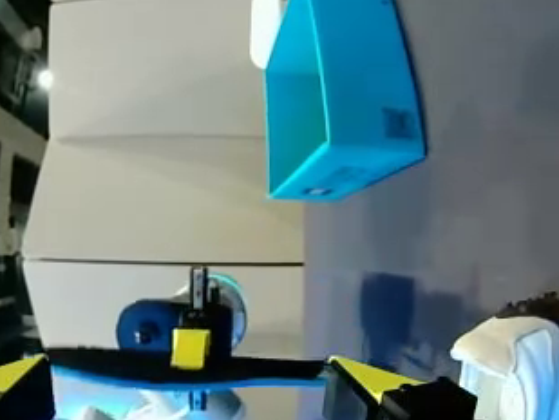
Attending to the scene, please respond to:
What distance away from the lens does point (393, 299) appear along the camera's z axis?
550 mm

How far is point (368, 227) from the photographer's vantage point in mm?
652

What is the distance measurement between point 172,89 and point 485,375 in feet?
6.437

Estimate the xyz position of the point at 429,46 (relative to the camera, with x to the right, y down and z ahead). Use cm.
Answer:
(20.6, -20.9, 44.0)

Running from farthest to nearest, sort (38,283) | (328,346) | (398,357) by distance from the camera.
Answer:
(38,283) → (328,346) → (398,357)

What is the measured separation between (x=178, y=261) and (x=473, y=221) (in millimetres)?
1457

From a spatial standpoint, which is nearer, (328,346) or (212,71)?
(328,346)

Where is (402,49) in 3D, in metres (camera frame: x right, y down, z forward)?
(0.186, -0.224, 0.494)

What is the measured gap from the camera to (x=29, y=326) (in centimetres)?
467.4

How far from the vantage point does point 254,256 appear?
1.749 m

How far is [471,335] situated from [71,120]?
6.940ft

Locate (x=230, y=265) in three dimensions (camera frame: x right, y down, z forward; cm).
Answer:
(-21.8, 24.9, 170.3)

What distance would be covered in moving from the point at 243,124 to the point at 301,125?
126.1 cm

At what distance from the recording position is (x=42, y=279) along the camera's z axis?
1556mm

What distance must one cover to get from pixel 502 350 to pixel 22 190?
232.02 inches

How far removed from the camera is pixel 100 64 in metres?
1.779

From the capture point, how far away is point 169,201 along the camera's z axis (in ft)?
5.839

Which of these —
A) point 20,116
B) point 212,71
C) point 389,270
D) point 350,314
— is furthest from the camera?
point 20,116

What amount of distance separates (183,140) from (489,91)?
180.0 centimetres

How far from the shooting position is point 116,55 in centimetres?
178.6

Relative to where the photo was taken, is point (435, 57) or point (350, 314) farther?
point (350, 314)

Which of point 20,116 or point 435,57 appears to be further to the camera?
point 20,116

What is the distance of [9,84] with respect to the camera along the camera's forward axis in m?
4.268
